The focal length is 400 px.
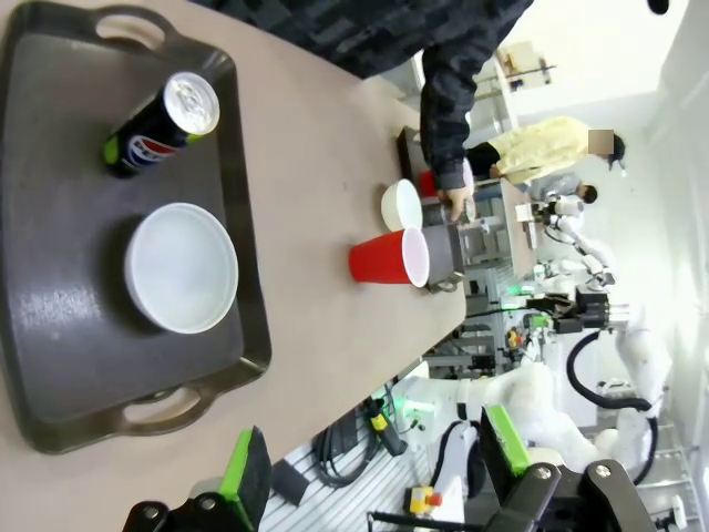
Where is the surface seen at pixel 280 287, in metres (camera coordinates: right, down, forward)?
(-0.087, 0.017, 0.535)

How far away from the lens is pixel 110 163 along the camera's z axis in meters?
0.322

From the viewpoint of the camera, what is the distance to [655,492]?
252.4 centimetres

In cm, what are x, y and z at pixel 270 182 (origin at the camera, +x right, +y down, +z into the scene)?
(-10.3, -12.7, 53.8)

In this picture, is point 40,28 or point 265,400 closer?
point 40,28

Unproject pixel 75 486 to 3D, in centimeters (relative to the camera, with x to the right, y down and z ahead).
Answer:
(-23.9, 18.7, 26.4)

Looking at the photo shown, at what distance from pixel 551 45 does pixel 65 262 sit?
15.380ft

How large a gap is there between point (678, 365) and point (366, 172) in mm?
4625

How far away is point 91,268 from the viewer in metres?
0.308

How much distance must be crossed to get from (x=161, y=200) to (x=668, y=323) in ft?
16.688

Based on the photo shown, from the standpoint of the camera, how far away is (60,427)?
0.260 m

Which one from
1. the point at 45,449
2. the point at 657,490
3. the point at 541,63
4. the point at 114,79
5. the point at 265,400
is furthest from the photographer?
the point at 541,63

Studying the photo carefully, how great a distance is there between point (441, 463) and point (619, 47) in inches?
173.82

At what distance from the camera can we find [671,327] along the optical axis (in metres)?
3.543

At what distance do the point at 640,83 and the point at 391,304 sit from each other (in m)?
4.348

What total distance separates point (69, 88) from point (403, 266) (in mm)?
505

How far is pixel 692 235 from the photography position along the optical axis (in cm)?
297.8

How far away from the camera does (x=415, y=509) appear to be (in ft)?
3.245

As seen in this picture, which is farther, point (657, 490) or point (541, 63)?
point (541, 63)

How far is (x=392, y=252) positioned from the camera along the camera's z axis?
0.623 m

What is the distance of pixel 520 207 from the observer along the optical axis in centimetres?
249.8

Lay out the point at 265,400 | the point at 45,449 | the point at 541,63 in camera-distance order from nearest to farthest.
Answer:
the point at 45,449, the point at 265,400, the point at 541,63

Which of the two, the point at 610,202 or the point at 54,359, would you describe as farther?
the point at 610,202
